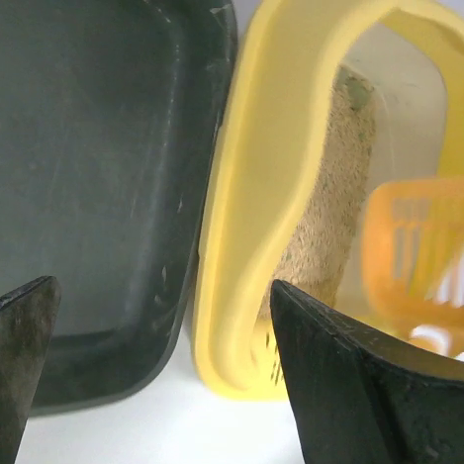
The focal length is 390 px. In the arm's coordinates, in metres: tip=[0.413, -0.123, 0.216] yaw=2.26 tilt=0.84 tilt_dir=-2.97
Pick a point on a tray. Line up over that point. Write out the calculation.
Tray: at (61, 116)
Going straight down, the gripper lands at: (67, 228)
Error right in the image ≈ 0.000 m
Error up in the image ≈ 0.091 m
Image right, in the arm's axes = (cos(yaw), sin(yaw)) = (cos(2.26), sin(2.26)) = (-0.636, 0.772)
Image up, in the arm's axes = (-sin(yaw), cos(yaw)) = (-0.772, -0.636)
Move = error right × image right + error up × image up = 0.000 × (-0.636, 0.772) + 0.091 × (-0.772, -0.636) = (-0.070, -0.058) m
Target = tip + move = (0.413, -0.123) + (-0.070, -0.058) = (0.343, -0.181) m
Distance to move = √((-0.070)² + (-0.058)²) = 0.091 m
Lined up to begin with (within 0.02 m)? 0.091 ≥ 0.02, so no
